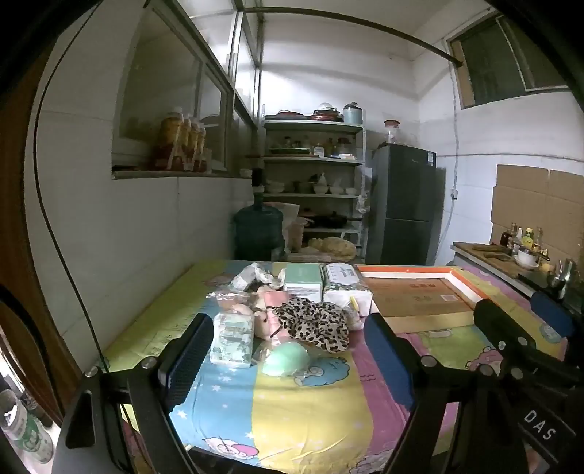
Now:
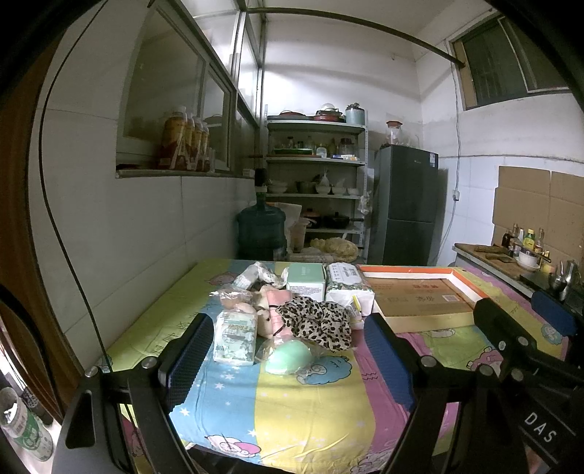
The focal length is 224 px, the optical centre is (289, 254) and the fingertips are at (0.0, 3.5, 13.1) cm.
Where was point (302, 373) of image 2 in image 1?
[299, 375]
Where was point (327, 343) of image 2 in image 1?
[324, 344]
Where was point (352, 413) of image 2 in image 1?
[349, 414]
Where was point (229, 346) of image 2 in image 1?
[226, 348]
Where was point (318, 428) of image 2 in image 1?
[316, 430]
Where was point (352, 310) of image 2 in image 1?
[350, 311]
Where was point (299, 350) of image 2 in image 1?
[296, 352]
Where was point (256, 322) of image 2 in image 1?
[253, 323]
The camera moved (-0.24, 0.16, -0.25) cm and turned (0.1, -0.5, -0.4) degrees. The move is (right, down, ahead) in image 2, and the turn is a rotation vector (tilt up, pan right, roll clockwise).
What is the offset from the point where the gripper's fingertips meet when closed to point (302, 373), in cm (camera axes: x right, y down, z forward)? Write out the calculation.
Match in image 1: (299, 375)
Lens distortion: too large to triangulate
Depth by eye ≈ 25.6 cm
Right of the camera ≈ 1.6 cm
Down from the camera ≈ 15.2 cm
Offset = (right, down, depth) − fingertips = (1.6, 15.2, 25.6) − (0.0, 3.5, 13.1) = (1.6, 11.7, 12.5) cm
Between the fingers? no
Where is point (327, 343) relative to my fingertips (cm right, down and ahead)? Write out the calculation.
Match in image 1: (324, 344)
Lens distortion: small
Corrected for the turn = (324, 344) rotated by (-0.1, 0.5, 0.4) degrees = (325, 345)
Disparity in x = 325 − 327 = -2 px, too small to triangulate
Depth by eye ≈ 25.7 cm
Right of the camera ≈ 4.6 cm
Down from the camera ≈ 10.9 cm
Offset = (right, down, depth) − fingertips = (4.6, 10.9, 25.7) − (0.0, 3.5, 13.1) = (4.6, 7.4, 12.6) cm
Between the fingers? no
